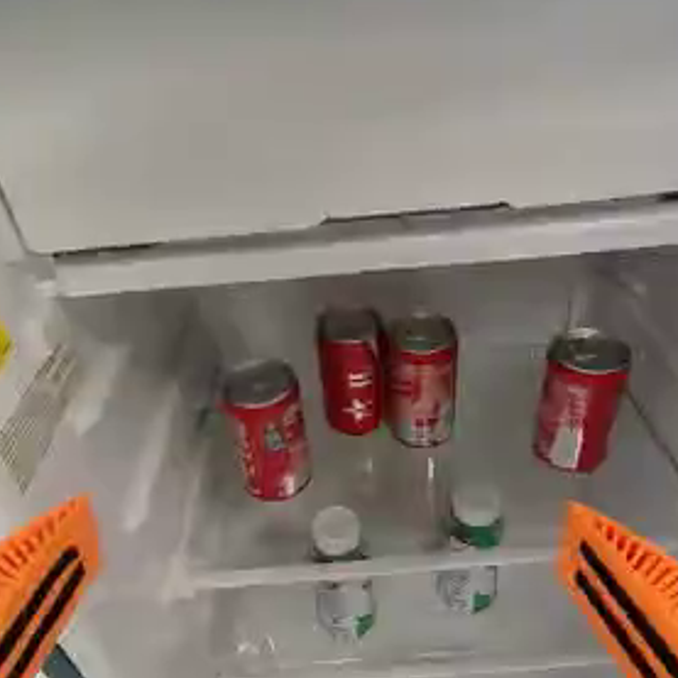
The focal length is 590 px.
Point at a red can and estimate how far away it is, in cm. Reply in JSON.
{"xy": [583, 385], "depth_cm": 41.3}
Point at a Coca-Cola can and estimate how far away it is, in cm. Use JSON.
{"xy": [260, 397], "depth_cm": 41.0}
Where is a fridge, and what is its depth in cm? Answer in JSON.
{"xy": [33, 138], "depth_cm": 21.7}
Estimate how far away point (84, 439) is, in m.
0.308
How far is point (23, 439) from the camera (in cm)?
25.3
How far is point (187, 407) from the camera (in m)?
0.493
